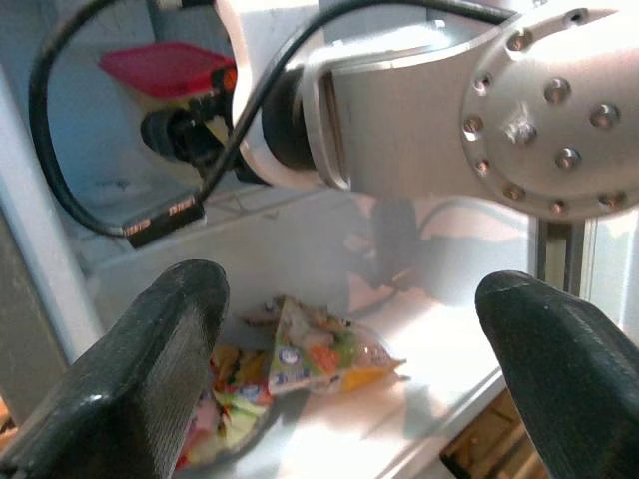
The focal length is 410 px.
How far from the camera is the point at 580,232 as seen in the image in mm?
347

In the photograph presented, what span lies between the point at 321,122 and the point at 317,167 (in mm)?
19

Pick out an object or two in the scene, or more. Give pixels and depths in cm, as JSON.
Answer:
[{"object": "white fridge shelf", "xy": [428, 389], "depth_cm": 36.3}]

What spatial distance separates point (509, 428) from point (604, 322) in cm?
35.1

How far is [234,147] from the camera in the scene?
6.06 inches

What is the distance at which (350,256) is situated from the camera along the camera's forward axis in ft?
1.652

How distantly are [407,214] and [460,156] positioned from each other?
14.20 inches

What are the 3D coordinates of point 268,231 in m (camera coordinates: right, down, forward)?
(-0.057, -0.008, 0.423)

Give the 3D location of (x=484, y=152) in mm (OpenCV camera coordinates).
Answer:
(46, -25, 115)

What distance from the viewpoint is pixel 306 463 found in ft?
1.010

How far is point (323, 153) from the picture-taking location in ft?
0.482

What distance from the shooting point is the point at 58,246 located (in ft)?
0.462

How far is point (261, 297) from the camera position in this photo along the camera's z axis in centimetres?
43.1

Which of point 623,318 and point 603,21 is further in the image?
point 623,318

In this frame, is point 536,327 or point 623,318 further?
point 623,318

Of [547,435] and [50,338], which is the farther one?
[50,338]

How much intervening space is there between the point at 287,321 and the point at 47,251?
0.243 meters

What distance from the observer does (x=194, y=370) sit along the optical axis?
8.0 cm
